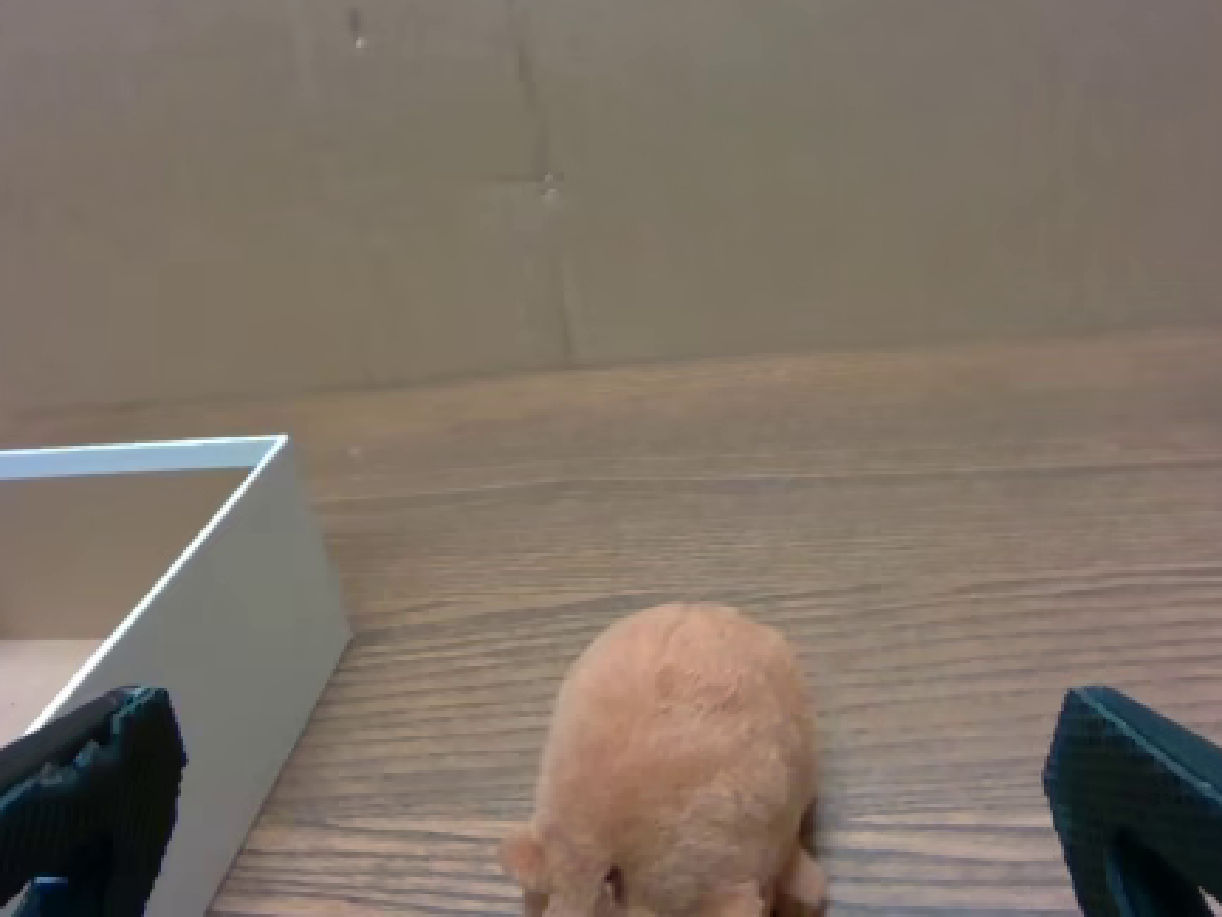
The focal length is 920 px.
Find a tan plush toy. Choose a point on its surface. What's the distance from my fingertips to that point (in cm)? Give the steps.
Where the fingertips would meet: at (599, 741), depth: about 9.5 cm
Tan plush toy: at (675, 791), depth: about 22.0 cm
Ahead = object depth - fingertip depth = 22.0 - 9.5 = 12.5 cm
Right of the fingertips: about 1.8 cm
Down from the fingertips: about 5.8 cm
Total distance = sqrt(ahead^2 + right^2 + down^2) = sqrt(12.5^2 + 1.8^2 + 5.8^2) = 13.9 cm
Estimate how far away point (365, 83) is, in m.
0.567
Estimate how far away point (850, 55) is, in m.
0.532
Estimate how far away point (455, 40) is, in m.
0.551
